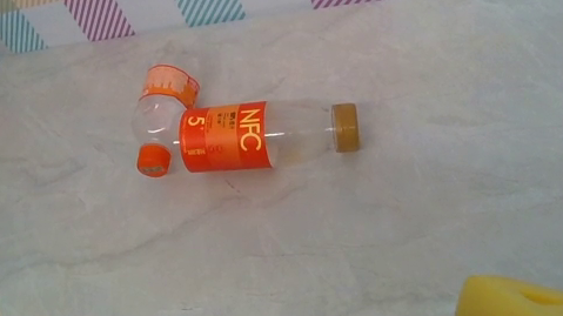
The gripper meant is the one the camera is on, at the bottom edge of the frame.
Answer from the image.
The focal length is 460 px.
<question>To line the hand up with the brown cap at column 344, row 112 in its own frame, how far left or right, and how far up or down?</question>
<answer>right: 10.0 centimetres; down: 8.1 centimetres</answer>
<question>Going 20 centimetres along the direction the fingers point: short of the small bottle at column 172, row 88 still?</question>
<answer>yes</answer>
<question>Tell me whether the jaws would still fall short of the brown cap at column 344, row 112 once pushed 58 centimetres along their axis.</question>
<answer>no</answer>
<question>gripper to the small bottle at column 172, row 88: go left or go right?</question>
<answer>left</answer>
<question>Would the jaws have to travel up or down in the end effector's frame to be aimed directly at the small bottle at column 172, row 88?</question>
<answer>down</answer>
